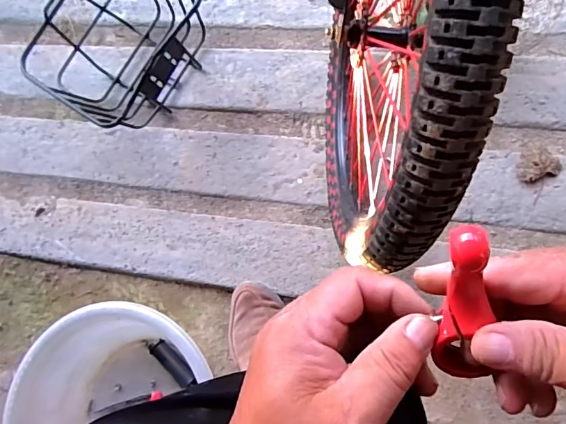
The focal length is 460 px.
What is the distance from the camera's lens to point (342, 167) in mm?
641

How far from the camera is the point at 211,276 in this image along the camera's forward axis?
76.7 cm

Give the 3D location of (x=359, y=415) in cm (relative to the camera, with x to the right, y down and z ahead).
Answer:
(3.3, 8.6, 19.1)

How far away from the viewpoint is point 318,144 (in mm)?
746

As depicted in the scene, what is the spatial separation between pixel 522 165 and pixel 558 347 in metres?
0.53

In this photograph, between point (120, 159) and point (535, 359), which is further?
point (120, 159)

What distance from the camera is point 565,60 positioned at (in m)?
0.65

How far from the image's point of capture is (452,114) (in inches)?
10.81

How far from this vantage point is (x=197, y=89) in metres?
0.82

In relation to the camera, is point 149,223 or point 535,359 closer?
point 535,359

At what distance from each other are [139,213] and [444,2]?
2.204 feet

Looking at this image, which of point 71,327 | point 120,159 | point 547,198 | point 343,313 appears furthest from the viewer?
point 120,159

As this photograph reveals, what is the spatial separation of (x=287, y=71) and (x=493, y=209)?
400mm

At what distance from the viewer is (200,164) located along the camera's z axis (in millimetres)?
800

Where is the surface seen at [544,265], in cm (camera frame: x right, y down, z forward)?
(11.4, 2.3, 19.0)

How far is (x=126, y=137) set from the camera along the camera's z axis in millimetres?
849

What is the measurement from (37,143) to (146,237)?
0.28m

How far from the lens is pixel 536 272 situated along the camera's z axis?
0.19 metres

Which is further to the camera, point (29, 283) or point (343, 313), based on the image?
point (29, 283)

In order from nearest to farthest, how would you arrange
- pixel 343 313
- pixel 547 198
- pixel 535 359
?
pixel 535 359, pixel 343 313, pixel 547 198

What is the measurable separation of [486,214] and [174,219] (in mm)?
508

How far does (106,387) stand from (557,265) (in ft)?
2.62

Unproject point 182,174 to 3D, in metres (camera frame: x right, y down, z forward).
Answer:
(-0.172, -0.064, 0.810)
